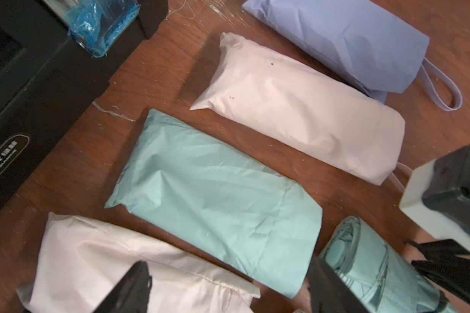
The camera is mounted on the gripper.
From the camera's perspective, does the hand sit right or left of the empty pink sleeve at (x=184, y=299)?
Right.
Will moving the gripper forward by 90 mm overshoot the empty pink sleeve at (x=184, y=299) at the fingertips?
Yep.
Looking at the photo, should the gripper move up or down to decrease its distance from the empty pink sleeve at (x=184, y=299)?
Down.
